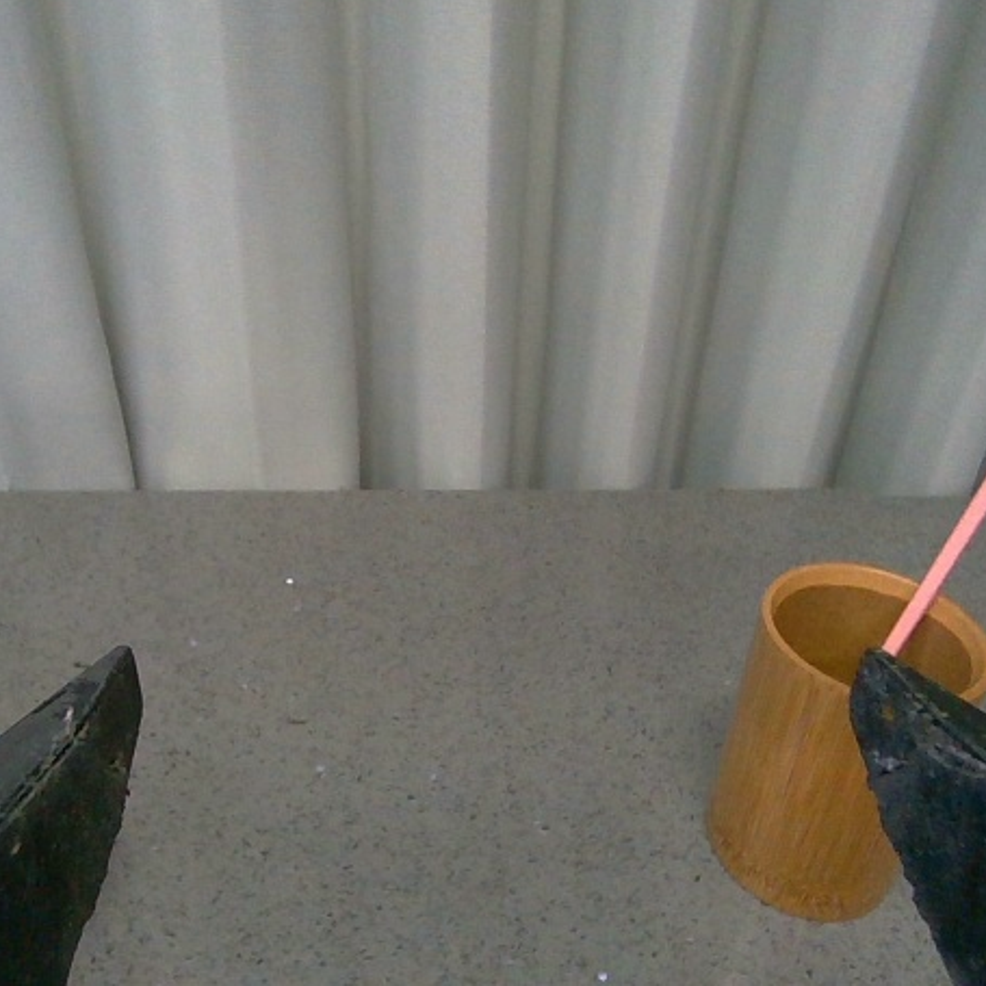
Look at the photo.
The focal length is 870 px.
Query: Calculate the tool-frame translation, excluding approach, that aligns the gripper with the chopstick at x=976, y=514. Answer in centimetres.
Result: You'd move 21.2 cm to the right and 10.9 cm down.
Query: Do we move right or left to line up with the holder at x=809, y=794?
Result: Right, no doubt.
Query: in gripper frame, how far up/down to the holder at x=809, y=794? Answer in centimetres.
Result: In the tool frame, the vertical correction needed to align with the holder at x=809, y=794 is 20.1 cm down.
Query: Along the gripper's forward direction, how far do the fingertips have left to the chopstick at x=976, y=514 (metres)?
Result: 0.205 m ahead.
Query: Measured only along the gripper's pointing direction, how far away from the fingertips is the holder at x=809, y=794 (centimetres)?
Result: 14.9 cm along the approach axis.
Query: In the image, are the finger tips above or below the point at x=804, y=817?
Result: In the image, the finger tips are above the point at x=804, y=817.
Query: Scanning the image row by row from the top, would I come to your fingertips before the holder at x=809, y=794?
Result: Yes.
